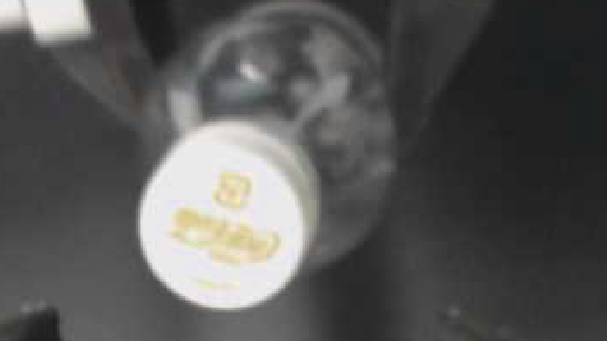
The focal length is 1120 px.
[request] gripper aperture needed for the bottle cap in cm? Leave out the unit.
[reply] 3.3
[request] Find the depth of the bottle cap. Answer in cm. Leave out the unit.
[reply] 20.8
